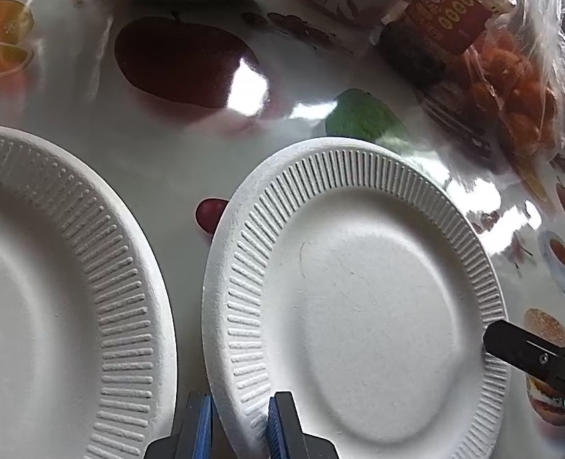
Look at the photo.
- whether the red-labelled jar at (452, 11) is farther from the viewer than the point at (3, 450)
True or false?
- True.
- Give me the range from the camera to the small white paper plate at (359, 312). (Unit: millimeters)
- About 169 mm.
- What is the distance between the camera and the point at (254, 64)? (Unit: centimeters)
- About 23.2 cm.
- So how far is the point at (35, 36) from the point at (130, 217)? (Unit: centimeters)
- About 13.7 cm.
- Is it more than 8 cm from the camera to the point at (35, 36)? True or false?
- True.
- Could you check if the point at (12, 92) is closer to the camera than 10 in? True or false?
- True.
